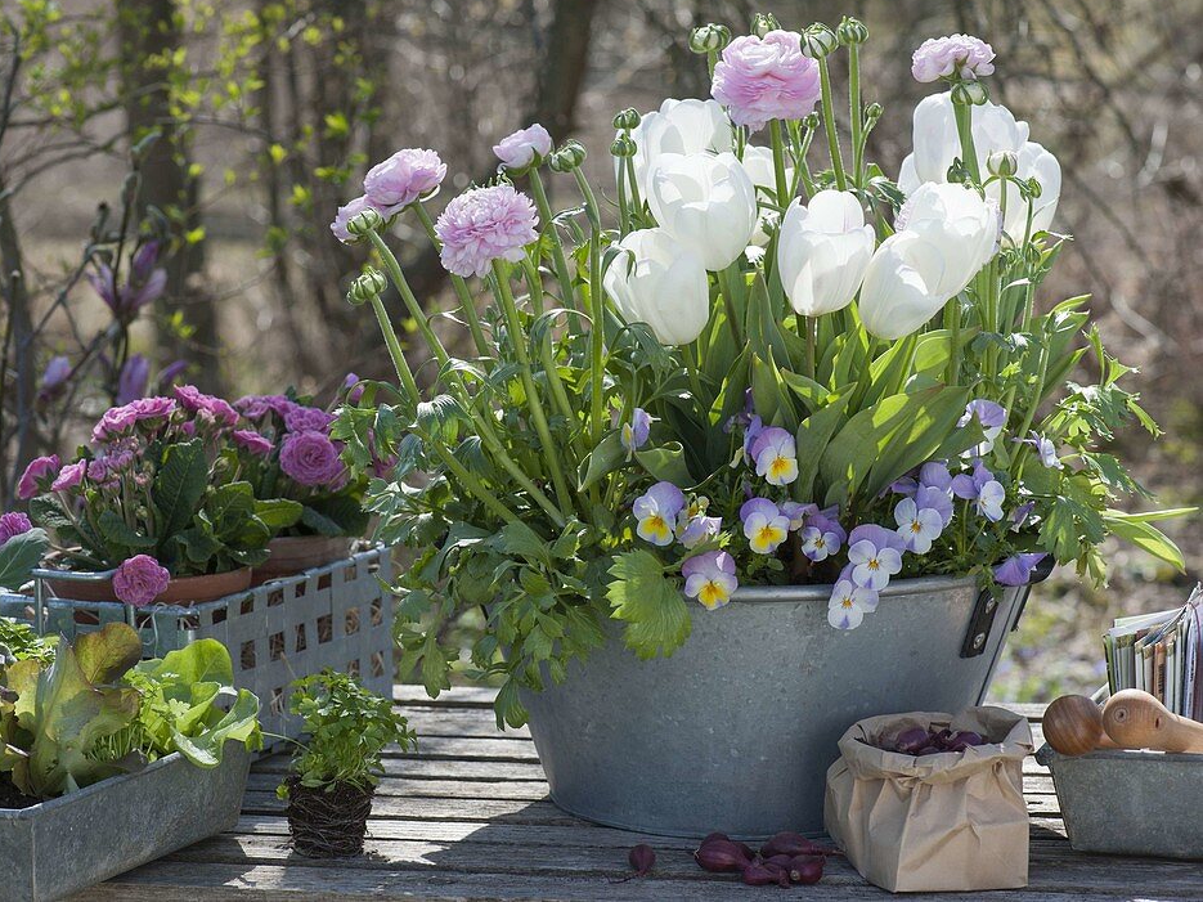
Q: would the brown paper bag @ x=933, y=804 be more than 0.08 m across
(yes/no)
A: yes
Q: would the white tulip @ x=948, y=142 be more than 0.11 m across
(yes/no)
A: no
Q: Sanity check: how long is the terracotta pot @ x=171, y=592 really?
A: 0.12 m
